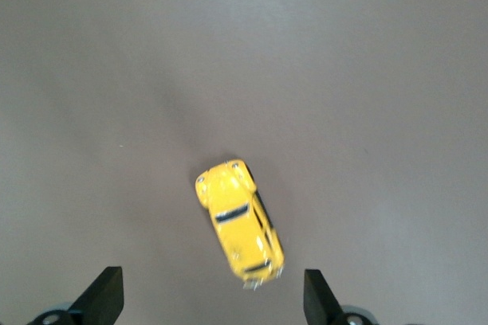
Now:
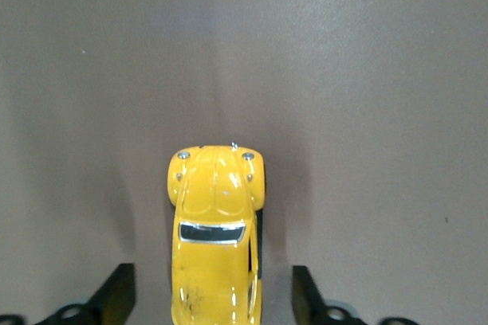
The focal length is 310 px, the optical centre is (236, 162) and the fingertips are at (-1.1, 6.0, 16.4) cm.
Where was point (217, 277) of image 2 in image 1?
[245, 235]
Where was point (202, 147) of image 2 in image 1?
[209, 170]
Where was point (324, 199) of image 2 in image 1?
[290, 171]
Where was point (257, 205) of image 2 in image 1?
[252, 189]
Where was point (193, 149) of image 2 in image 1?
[204, 173]
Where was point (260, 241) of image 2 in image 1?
[264, 208]
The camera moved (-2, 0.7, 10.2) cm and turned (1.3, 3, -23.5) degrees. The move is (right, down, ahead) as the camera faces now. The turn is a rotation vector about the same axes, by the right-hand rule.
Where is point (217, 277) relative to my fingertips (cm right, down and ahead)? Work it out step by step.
In image 1: (245, 235)
Lens distortion: small
Corrected for the turn = (245, 235) rotated by (-1.3, -3, 23.5) degrees = (198, 237)
Disparity in y = 237 - 277 = -40 px
Pixels from centre = 237 - 162 = 75 px
Depth = (focal length * move down - pixels from centre * move ahead) / disparity = (310 * 0.7 - 75 * 10.2) / (-40) = (217 - 765) / (-40) = -548 / (-40) = 13.7 cm
Right of the camera = (x - centre x) * depth / focal length = (217 - 236) * 13.7 / 310 = -0.8 cm
Down from the camera = (y - centre y) * depth / focal length = (277 - 162) * 13.7 / 310 = 5.1 cm
From the fingertips = (right, down, depth) - fingertips = (-0.8, 5.1, 13.7) - (-1.1, 6.0, 16.4) = (0.3, -0.9, -2.7) cm
Would closing now pinch that exact spot? maybe
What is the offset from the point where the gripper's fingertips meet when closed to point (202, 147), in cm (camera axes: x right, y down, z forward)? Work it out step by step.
In image 1: (209, 170)
Lens distortion: small, but the parallax is too slight for a reliable depth
Estimated depth ~ 14.7 cm
Right of the camera = (x - centre x) * depth / focal length = (202 - 236) * 14.7 / 310 = -1.6 cm
Down from the camera = (y - centre y) * depth / focal length = (147 - 162) * 14.7 / 310 = -0.7 cm
From the fingertips = (right, down, depth) - fingertips = (-1.6, -0.7, 14.7) - (-1.1, 6.0, 16.4) = (-0.5, -6.7, -1.7) cm
Would closing now pinch that exact spot? no
